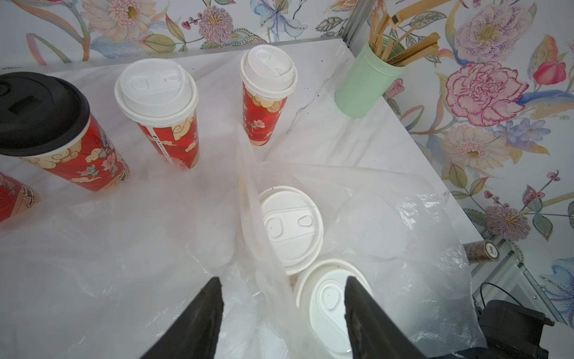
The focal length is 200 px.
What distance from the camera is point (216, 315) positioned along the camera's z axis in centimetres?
8.8

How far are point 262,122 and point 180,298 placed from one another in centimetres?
29.4

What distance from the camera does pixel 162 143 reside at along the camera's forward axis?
0.28 meters

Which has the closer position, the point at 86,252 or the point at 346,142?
the point at 86,252

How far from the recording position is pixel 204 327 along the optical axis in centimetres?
7.5

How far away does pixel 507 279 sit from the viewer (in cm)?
48.0

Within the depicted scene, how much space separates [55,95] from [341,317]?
1.195 ft

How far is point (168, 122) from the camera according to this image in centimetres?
23.9

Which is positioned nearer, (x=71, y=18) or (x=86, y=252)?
(x=86, y=252)

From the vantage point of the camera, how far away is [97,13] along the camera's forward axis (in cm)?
39.4

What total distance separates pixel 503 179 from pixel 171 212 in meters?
0.75

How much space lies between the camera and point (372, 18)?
0.64 metres

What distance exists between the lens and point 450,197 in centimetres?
53.3

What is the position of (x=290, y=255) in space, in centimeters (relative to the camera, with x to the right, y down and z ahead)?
(0.6, 7.6, 20.3)

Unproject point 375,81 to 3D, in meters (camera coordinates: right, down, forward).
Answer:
(0.202, -0.195, 0.448)

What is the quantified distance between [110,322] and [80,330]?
32mm

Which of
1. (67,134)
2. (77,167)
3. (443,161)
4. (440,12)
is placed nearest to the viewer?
(67,134)

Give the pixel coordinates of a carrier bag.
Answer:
[404,236]
